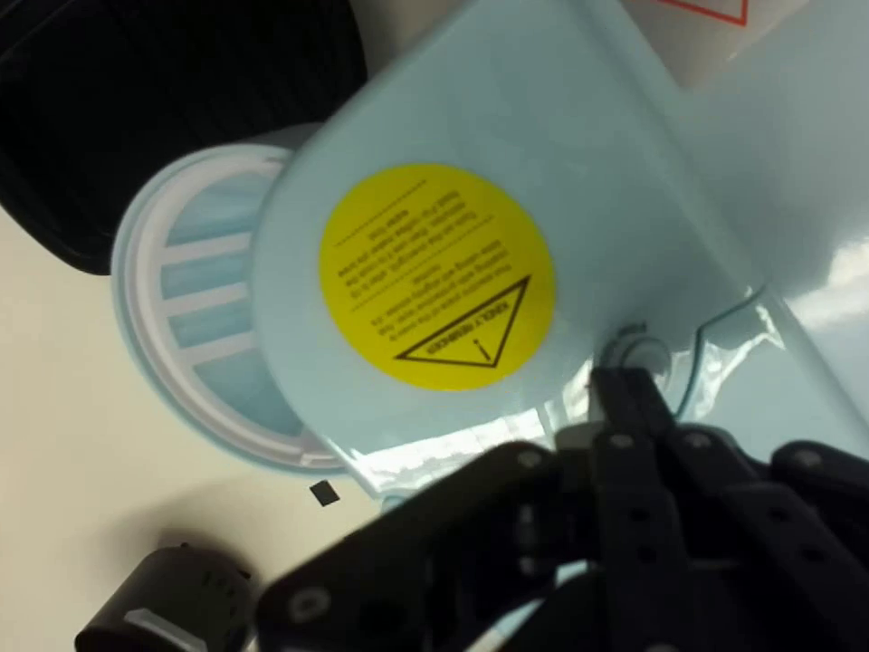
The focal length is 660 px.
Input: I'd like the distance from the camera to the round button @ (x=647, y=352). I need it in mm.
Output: 172 millimeters
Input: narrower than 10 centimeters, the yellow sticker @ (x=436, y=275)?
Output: Yes
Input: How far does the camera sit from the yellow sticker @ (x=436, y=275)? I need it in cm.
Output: 17.5 centimeters
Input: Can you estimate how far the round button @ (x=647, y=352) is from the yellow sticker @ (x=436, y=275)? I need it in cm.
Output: 5.9 centimeters
